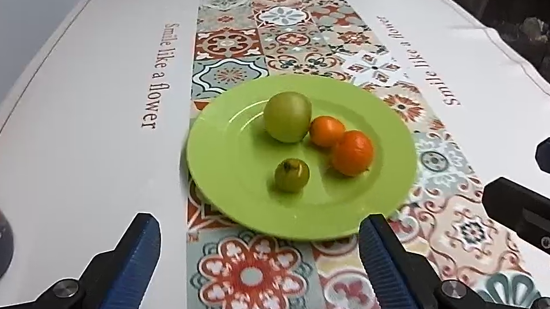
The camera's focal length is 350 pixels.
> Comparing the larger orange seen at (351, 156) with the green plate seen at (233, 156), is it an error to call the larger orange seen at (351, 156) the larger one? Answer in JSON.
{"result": "yes"}
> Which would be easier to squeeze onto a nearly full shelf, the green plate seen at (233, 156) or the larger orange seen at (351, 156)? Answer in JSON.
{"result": "the larger orange"}
